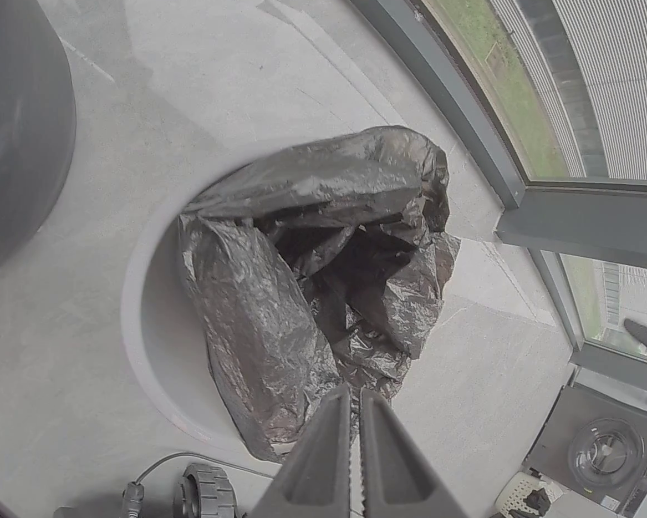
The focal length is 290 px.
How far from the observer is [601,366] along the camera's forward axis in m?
1.195

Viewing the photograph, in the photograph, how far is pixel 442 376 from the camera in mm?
688

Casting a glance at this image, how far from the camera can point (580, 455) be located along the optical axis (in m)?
1.036

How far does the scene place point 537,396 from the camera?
3.944 feet

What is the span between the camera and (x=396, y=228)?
0.217m

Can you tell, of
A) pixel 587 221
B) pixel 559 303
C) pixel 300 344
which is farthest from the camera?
pixel 559 303

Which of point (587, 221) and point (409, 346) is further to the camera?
point (587, 221)

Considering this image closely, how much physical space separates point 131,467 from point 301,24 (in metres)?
0.745

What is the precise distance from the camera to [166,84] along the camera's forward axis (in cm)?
30.2

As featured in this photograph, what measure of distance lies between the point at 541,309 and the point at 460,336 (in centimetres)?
56.0

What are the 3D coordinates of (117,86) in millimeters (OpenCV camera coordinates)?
(-256, -203, 276)

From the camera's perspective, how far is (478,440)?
0.931 metres

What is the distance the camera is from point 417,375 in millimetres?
636

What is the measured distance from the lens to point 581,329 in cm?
124.2

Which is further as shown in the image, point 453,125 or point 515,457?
point 515,457

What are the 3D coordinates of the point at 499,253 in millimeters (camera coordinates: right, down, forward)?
(476, -12, 696)

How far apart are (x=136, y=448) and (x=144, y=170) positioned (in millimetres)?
419

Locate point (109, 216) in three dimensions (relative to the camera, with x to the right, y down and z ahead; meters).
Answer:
(-0.264, -0.048, 0.309)

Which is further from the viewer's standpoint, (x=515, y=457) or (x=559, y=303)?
(x=515, y=457)

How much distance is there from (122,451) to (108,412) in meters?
0.079

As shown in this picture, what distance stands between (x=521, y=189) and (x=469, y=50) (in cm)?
37.4

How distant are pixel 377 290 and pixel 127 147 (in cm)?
33.3

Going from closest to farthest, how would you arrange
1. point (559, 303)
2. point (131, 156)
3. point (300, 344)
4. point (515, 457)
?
1. point (300, 344)
2. point (131, 156)
3. point (559, 303)
4. point (515, 457)
